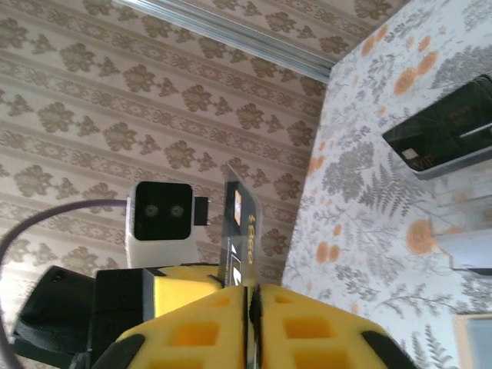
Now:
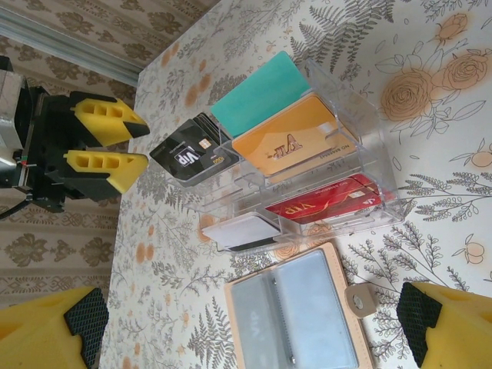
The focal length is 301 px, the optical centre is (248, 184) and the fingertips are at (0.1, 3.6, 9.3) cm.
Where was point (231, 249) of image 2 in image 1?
[472, 270]
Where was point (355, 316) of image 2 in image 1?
out of view
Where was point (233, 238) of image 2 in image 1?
[484, 258]
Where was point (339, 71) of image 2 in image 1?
out of view
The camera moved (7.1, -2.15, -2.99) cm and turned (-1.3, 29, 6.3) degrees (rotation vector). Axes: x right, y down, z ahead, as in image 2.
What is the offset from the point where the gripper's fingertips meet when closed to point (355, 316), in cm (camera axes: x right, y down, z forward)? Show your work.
Same point in image 1: out of view, so can't triangulate
Depth ≈ 23.5 cm
Right of the camera ≈ 8.5 cm
Down from the camera ≈ 10.4 cm
Offset = (right, down, depth) - fingertips = (8.5, 10.4, 23.5) - (0.1, 3.6, 9.3) = (8.4, 6.8, 14.2) cm
Between the fingers? no
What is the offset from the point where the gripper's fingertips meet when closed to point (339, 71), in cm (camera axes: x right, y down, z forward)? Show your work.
Same point in image 1: out of view, so can't triangulate
Depth ≈ 29.7 cm
Right of the camera ≈ 9.1 cm
Down from the camera ≈ -11.3 cm
Offset = (right, down, depth) - fingertips = (9.1, -11.3, 29.7) - (0.1, 3.6, 9.3) = (9.0, -14.9, 20.4) cm
Between the fingers? no
